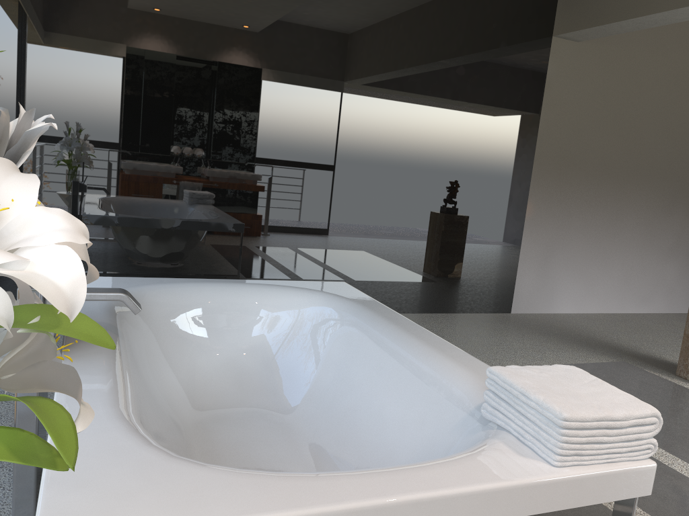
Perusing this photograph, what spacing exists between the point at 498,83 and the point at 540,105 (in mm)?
458

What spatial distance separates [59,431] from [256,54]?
366 centimetres

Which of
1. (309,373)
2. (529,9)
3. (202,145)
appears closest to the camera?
(309,373)

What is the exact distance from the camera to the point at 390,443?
79.9 inches

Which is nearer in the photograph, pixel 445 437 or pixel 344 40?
pixel 445 437

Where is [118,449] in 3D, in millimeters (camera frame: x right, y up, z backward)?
(-459, -403, -1214)

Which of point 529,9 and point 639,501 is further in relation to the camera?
point 529,9

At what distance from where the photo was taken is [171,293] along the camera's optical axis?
2654 mm

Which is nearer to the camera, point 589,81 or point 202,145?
point 202,145

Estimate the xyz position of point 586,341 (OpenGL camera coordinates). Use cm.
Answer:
(181, -67, -447)

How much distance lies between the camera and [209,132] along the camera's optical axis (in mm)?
3927

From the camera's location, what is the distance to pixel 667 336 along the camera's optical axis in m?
4.90

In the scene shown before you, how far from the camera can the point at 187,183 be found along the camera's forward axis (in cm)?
393

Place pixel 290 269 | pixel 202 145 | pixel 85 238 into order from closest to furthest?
pixel 85 238 < pixel 202 145 < pixel 290 269

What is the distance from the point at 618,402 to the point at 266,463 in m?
1.25

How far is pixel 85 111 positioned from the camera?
363 centimetres

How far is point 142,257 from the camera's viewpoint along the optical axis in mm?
3903

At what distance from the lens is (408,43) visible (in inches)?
171

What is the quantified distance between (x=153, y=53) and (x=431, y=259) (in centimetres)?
251

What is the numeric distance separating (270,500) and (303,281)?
6.56 ft

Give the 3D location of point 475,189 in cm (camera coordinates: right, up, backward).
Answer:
(105, 51, -479)

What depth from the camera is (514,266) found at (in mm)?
5078

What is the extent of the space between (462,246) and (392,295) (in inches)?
28.4
